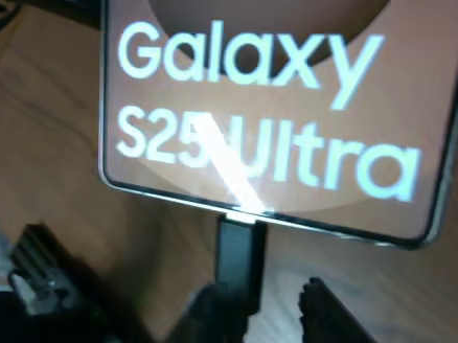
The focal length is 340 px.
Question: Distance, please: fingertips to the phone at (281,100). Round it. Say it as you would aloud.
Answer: Six centimetres.

